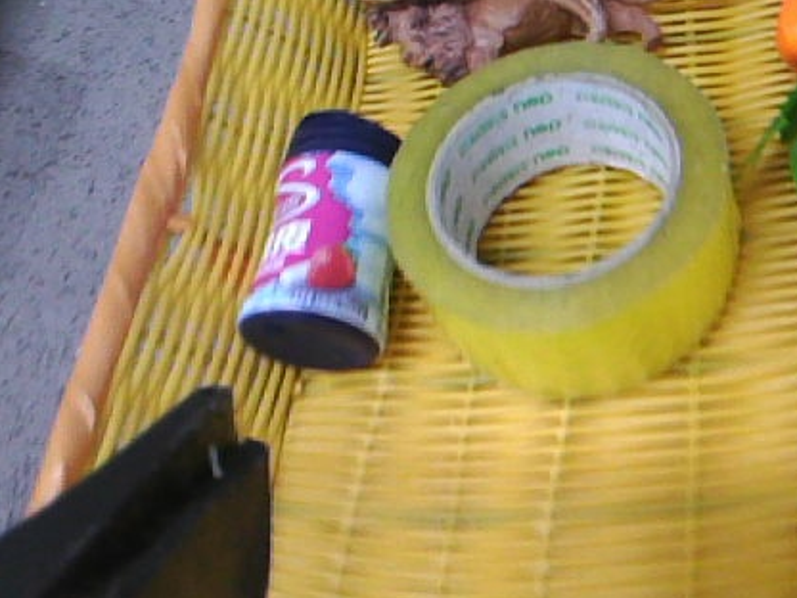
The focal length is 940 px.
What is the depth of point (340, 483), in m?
0.307
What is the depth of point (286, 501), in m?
0.307
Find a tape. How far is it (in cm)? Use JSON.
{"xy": [592, 330], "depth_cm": 26.9}
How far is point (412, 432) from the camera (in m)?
0.313
